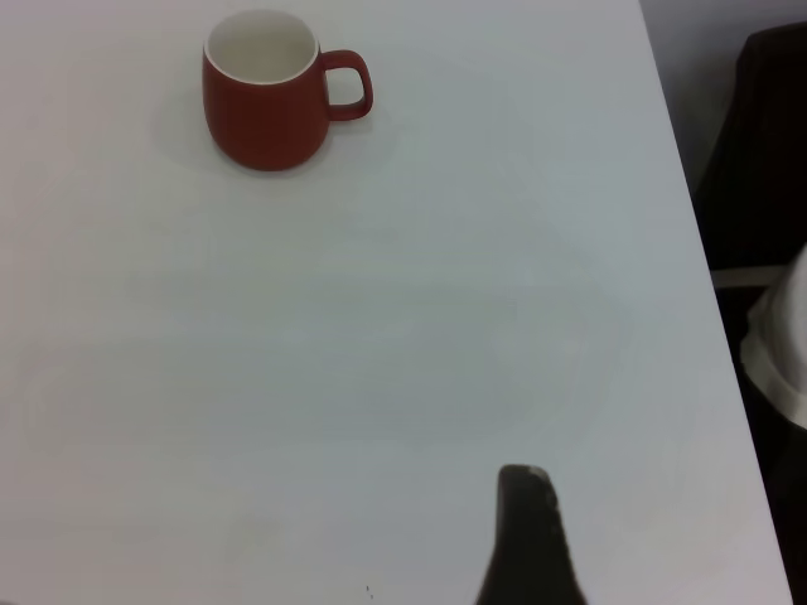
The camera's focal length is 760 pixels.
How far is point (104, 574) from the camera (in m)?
0.429
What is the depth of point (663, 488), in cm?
47.3
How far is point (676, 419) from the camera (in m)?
0.497
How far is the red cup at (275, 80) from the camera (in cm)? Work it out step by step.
Real size ≈ 10.2 cm
Edges: (210, 131), (319, 47)
Size in pixels = √((319 - 210)² + (131 - 47)²) = 138 px
Depth = focal length · real size / size in pixels = 760 · 10.2 / 138 = 56.2 cm
